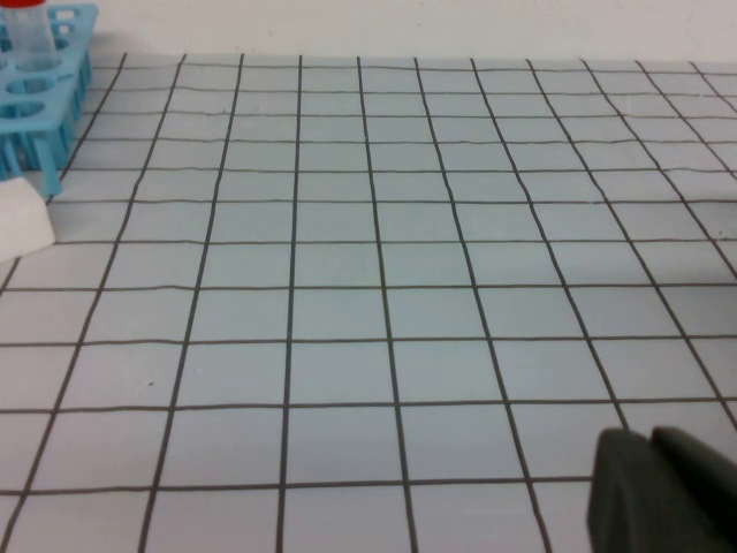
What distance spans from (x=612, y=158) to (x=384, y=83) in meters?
0.174

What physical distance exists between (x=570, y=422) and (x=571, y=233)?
0.137 metres

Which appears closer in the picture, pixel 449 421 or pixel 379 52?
pixel 449 421

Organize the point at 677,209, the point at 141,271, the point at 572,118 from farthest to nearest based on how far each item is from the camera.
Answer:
1. the point at 572,118
2. the point at 677,209
3. the point at 141,271

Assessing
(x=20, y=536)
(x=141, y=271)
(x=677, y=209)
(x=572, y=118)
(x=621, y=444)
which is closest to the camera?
(x=621, y=444)

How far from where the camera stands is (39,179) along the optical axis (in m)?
0.396

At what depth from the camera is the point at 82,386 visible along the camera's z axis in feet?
0.948

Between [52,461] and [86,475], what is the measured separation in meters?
0.015

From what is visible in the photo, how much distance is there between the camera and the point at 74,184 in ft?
1.310

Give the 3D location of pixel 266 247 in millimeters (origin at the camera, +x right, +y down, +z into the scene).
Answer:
(-49, -20, 366)

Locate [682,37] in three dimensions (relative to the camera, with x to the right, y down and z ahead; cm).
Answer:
(26.1, -20.0, 56.7)

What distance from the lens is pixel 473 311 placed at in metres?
0.337

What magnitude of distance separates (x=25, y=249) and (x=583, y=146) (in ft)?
1.128

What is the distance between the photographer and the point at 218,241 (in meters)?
0.367

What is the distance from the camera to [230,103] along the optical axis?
0.485 m

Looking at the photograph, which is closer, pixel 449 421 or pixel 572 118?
pixel 449 421

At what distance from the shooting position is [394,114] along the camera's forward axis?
0.487 metres

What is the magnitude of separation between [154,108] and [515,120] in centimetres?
24.8

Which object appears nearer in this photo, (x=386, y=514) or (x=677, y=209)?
(x=386, y=514)

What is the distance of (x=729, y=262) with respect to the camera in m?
0.379

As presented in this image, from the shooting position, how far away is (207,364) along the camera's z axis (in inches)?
11.88

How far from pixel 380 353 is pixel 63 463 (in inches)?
5.31

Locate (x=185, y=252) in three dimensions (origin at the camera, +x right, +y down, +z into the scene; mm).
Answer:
(-89, -16, 358)
